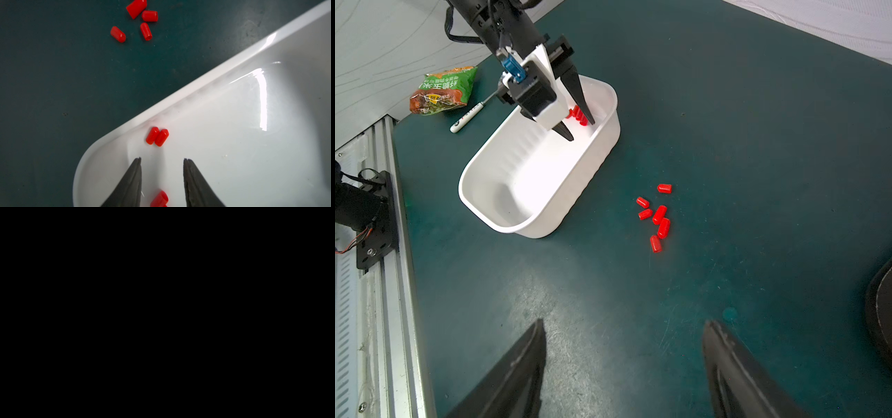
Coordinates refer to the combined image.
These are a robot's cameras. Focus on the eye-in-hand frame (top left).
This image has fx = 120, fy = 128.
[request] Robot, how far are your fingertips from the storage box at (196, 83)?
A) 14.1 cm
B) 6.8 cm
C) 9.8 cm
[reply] B)
